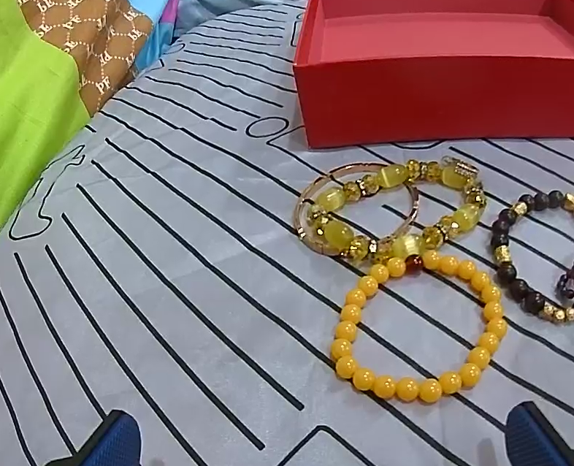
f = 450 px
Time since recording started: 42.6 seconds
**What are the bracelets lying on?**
A light grey cloth with black lines

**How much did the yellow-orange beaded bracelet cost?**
I can't tell its price from the photo.

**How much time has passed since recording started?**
42.6 seconds have passed since recording started.

**Could you estimate how far the empty red box at pixel [494, 102] is from the camera in cm? Just the number.**
20.5

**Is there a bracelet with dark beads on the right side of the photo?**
Yes, a bracelet with dark and gold beads is on the right.

**How far back from the lens is pixel [199, 71] in cm? Just the number.**
36.1

**Verify: pixel [567, 372] has smaller depth from the camera than pixel [23, 117].**
yep

